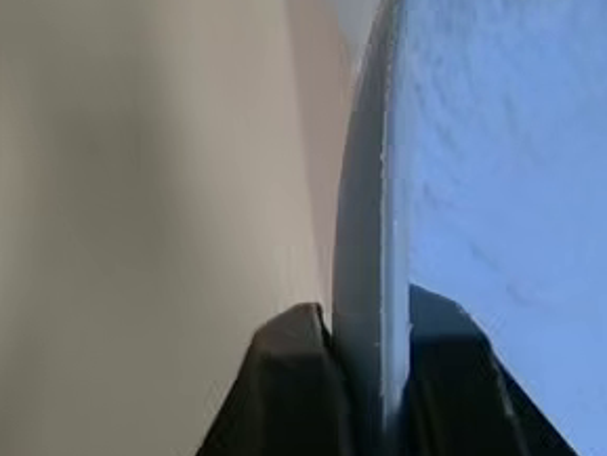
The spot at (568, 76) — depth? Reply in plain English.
Close to 135 mm.
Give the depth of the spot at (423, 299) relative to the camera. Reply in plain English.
The camera is 79 mm from the spot at (423, 299).
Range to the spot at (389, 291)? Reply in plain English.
Close to 71 mm.
